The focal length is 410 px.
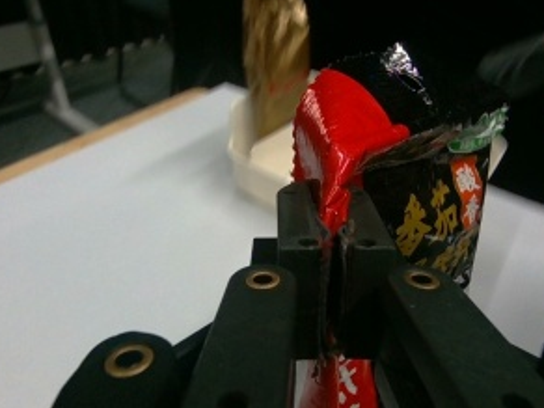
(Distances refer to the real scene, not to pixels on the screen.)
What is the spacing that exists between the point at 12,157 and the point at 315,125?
1.749 m

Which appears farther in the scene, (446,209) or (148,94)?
(148,94)

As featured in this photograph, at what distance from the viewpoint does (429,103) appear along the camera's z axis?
110mm

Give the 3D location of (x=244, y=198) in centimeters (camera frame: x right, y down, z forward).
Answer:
(-2.8, -0.6, 42.4)

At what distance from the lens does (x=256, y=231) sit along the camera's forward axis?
15.25 inches

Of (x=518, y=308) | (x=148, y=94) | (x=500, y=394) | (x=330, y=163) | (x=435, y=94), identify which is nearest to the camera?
(x=500, y=394)

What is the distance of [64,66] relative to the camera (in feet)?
7.216

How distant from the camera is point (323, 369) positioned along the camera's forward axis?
9.2 cm

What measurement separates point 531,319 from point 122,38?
98.58 inches

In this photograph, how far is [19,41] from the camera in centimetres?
155.0

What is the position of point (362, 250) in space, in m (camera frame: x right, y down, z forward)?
(0.017, 0.009, 0.075)

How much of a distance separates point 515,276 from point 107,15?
2461 mm

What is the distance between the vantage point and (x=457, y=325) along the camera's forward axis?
0.197 feet

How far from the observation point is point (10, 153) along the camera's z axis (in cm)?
155.9

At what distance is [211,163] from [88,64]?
84.40 inches

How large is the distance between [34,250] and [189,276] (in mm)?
139

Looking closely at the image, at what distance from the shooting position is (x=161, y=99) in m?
1.961

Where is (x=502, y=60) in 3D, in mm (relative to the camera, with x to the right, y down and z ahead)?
(112, -69, 192)

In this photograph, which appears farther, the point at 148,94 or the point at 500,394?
the point at 148,94

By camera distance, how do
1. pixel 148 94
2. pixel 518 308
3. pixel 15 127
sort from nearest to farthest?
pixel 518 308
pixel 15 127
pixel 148 94

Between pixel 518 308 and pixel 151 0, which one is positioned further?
pixel 151 0

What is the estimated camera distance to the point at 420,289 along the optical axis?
0.069 metres

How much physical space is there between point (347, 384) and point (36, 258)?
13.22 inches
